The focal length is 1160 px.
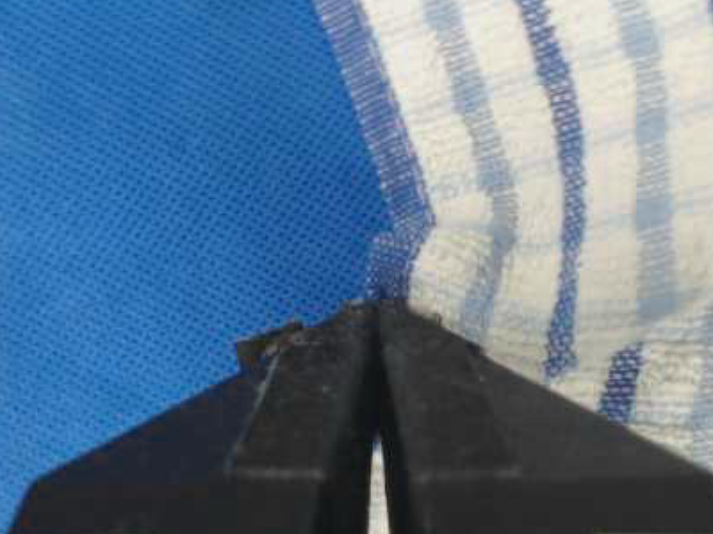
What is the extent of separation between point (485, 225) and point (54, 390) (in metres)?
0.070

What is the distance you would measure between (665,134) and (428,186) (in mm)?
34

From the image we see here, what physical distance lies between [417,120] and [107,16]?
5.0 cm

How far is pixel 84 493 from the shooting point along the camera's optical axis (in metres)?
0.085

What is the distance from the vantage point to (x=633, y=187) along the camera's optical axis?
0.531ft

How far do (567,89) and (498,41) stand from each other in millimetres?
12

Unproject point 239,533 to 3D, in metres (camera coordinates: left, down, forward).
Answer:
(0.008, 0.019, 0.081)

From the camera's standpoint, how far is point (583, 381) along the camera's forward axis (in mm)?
164

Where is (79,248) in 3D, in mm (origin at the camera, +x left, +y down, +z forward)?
(42, -3, 176)

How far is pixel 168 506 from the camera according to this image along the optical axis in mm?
84

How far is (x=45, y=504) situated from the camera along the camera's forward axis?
83mm

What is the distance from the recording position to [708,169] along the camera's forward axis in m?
0.161

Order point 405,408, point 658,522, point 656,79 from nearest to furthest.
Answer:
point 658,522
point 405,408
point 656,79

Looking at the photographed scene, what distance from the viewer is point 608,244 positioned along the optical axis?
0.162 m

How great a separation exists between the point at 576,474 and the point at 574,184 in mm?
80

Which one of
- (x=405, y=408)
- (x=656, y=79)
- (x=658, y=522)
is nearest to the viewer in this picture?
(x=658, y=522)

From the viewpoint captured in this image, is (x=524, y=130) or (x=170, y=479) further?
(x=524, y=130)

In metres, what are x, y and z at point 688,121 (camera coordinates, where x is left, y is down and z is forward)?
(-0.046, -0.020, 0.160)

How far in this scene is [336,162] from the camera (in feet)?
0.569

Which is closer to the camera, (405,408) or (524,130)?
(405,408)

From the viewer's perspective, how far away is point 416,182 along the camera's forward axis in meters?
0.166

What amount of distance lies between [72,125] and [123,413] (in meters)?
0.044

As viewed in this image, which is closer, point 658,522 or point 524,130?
point 658,522
